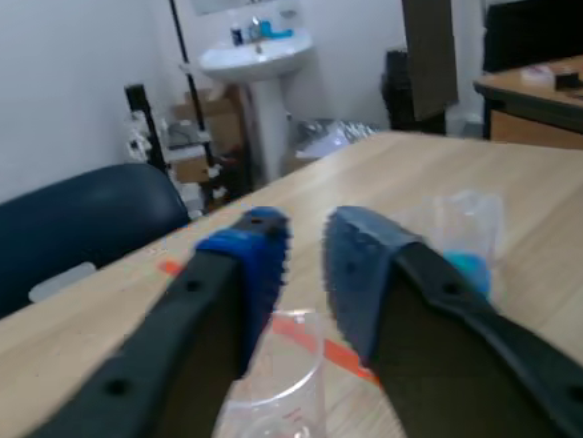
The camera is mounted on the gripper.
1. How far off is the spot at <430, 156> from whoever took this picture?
The spot at <430, 156> has a depth from the camera of 858 millimeters.
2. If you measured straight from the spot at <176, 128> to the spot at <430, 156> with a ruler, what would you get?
The distance separating the spot at <176, 128> and the spot at <430, 156> is roughly 1901 millimeters.
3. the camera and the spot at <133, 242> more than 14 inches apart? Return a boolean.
true
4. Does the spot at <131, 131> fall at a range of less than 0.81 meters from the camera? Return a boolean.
false
